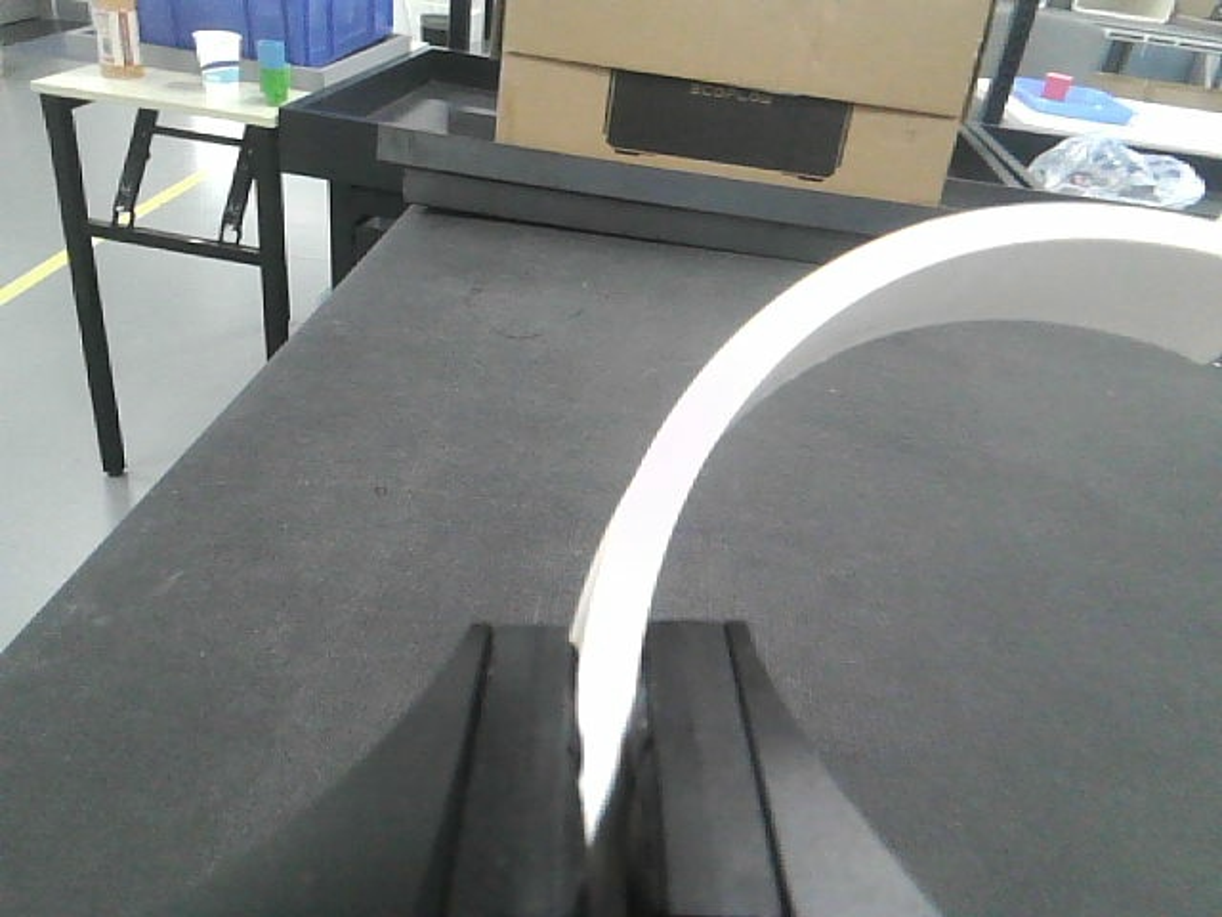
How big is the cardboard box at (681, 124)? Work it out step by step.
Physical span ≈ 45.6 cm
Endpoints: (501, 98), (947, 163)
Span in the image = sqrt((947 - 501)^2 + (163 - 98)^2) = 451 px
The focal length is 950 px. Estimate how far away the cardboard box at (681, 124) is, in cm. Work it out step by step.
Distance from the camera = focal length * physical span / span in the image = 950 * 45.6 / 451 = 96.1 cm
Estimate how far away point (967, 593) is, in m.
0.55
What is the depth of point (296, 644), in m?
0.46
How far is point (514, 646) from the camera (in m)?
0.10
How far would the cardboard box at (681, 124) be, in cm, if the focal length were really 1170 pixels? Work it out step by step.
Distance from the camera = focal length * physical span / span in the image = 1170 * 45.6 / 451 = 118.3 cm
